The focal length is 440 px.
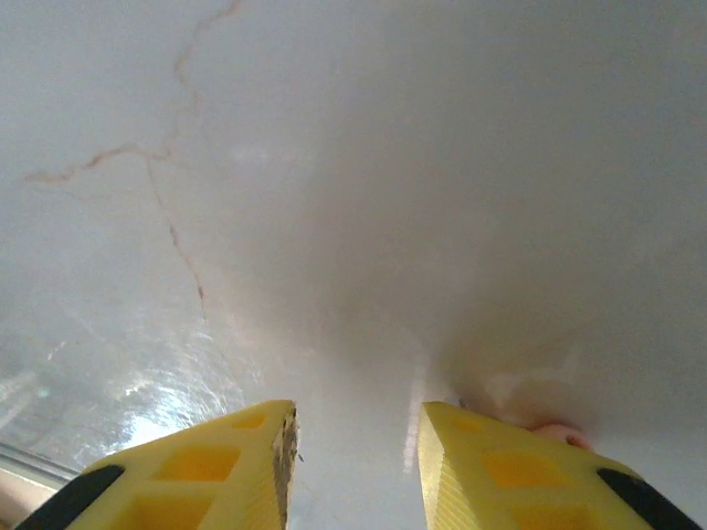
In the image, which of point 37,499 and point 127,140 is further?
point 37,499

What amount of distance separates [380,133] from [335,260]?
0.027m

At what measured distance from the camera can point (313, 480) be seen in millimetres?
153

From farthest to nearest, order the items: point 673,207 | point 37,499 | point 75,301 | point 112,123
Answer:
point 37,499
point 75,301
point 112,123
point 673,207

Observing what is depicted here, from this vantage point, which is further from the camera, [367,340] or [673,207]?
[367,340]

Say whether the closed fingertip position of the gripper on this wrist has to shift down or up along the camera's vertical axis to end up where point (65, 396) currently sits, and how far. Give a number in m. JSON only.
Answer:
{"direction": "down", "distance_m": 0.022}

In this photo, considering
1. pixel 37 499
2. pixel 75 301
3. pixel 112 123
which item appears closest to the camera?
pixel 112 123

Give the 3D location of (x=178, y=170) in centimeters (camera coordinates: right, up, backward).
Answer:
(-3.1, 1.7, -7.7)

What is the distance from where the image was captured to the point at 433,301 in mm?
78

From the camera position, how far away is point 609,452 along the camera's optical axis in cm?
9.0

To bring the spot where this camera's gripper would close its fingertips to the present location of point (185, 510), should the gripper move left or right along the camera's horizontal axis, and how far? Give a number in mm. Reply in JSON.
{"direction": "left", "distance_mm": 24}

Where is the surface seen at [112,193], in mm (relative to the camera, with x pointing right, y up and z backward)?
(-48, 14, -87)

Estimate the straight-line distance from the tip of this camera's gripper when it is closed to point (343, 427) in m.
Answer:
0.029

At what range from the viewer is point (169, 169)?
0.255ft

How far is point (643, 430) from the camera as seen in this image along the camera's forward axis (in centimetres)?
8.3

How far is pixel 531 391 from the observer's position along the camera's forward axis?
8.5 centimetres

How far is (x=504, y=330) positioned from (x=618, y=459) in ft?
0.143

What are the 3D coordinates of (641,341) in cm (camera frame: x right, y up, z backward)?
(4.7, -1.2, -6.9)

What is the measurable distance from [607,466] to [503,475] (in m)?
0.016

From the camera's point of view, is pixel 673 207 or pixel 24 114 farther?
pixel 24 114

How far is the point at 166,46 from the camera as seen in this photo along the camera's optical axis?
0.062 metres

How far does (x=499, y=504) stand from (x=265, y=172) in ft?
0.193

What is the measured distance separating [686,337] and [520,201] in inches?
1.37

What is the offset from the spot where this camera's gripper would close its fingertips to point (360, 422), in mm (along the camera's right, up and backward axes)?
(1, -8, -21)

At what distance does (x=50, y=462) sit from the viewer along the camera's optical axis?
0.277 m

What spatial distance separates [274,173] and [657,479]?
0.100 m

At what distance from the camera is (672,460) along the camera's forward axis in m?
0.086
